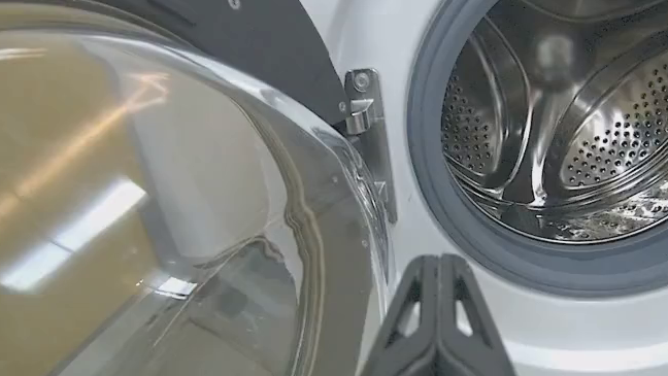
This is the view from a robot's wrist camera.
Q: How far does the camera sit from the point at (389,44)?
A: Roughly 413 mm.
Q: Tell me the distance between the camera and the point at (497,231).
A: Roughly 467 mm.
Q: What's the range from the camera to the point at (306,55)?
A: Roughly 345 mm.
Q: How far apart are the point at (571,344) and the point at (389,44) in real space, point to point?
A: Roughly 342 mm.
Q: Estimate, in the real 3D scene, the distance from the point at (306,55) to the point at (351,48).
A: Roughly 86 mm.
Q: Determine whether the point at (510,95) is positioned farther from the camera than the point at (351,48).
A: Yes.
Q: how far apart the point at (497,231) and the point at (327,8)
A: Roughly 245 mm.
